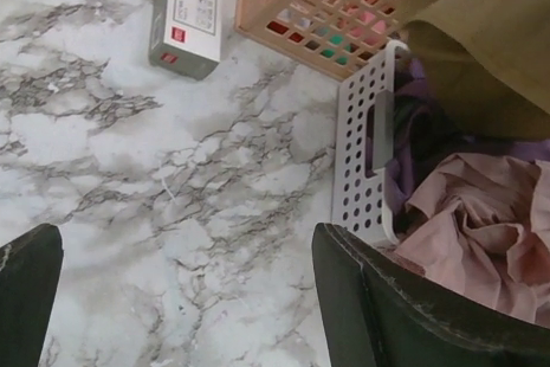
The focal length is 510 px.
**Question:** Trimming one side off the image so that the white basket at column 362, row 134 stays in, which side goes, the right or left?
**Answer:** left

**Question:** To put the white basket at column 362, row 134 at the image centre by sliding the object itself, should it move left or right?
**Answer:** left

